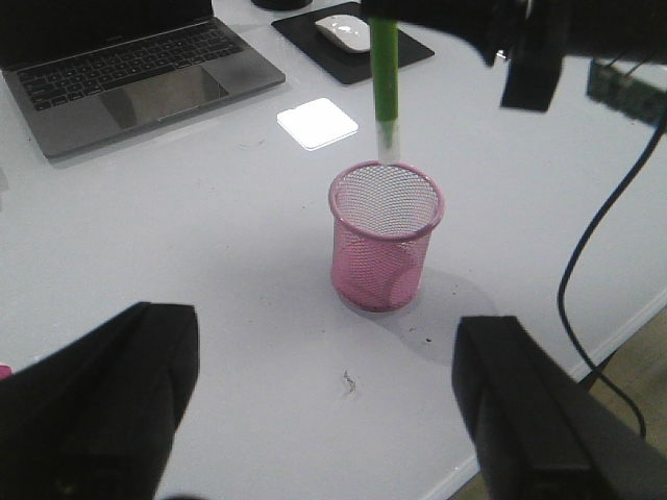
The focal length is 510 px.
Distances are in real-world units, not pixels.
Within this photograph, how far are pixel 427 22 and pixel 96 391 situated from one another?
9.57 inches

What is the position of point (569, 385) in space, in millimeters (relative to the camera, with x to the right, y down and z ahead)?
(39, 27, 86)

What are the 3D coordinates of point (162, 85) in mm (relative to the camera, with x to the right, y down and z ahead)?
(-216, -176, 644)

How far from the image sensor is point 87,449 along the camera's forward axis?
72 mm

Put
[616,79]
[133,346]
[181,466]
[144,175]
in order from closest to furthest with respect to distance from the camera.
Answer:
1. [133,346]
2. [616,79]
3. [181,466]
4. [144,175]

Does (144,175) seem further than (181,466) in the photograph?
Yes

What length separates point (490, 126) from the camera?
2.052ft

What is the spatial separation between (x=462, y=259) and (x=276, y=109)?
0.301 meters

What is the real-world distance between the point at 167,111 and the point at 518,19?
17.96 inches

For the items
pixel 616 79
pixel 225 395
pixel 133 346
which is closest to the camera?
pixel 133 346

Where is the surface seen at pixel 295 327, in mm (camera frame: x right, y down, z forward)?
(-32, 84, 424)

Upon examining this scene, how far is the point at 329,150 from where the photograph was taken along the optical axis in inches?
22.98

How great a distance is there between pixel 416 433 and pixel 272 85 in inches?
18.36

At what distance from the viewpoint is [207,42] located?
0.723 metres

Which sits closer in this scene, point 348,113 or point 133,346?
point 133,346

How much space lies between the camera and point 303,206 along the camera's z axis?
1.710ft

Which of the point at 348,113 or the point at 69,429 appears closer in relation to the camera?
the point at 69,429

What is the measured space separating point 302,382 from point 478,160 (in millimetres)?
329

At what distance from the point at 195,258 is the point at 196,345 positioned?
372mm

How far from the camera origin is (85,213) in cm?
50.4

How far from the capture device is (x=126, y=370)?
0.290 ft

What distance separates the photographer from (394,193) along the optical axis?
1.409ft

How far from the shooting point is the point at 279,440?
36.2 centimetres
